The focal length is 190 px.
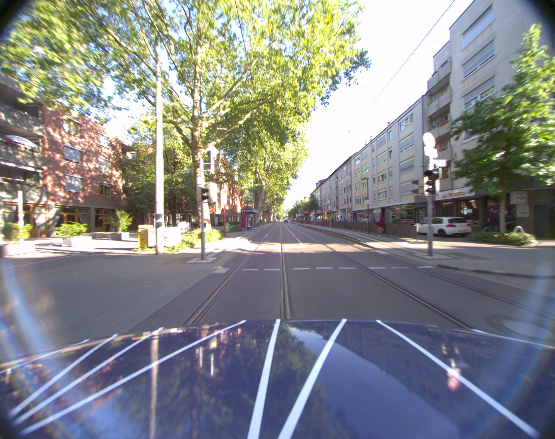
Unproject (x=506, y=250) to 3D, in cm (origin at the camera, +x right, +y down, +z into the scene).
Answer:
(1031, 131, 882)

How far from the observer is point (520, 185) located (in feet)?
38.2

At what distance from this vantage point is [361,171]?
38.3m

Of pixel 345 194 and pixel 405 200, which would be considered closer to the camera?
pixel 405 200

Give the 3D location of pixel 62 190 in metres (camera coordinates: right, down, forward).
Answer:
(-21.65, -3.07, 19.50)

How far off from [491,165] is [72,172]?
34499 mm

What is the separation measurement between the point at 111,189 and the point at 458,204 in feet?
128

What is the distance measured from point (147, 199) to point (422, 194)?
25.0m

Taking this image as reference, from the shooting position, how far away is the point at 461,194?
15.3 metres

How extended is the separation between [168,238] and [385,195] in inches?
1200

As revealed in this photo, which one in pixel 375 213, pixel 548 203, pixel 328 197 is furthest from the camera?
pixel 328 197

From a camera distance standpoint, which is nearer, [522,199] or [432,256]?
[432,256]

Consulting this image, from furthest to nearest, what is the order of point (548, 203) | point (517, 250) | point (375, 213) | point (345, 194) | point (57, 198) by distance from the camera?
point (345, 194) > point (375, 213) > point (57, 198) > point (548, 203) > point (517, 250)

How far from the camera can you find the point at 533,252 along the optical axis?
841 centimetres

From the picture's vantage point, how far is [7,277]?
6.42 m

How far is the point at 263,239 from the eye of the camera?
16.3 metres

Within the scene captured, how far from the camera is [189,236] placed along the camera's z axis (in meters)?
12.5

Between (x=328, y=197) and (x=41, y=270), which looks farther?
(x=328, y=197)

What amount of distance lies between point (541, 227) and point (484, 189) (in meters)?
4.00

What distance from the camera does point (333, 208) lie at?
6000 cm

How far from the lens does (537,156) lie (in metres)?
9.88

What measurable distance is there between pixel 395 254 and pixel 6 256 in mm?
17809

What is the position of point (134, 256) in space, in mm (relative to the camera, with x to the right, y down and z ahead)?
(-6939, 1693, 9374)
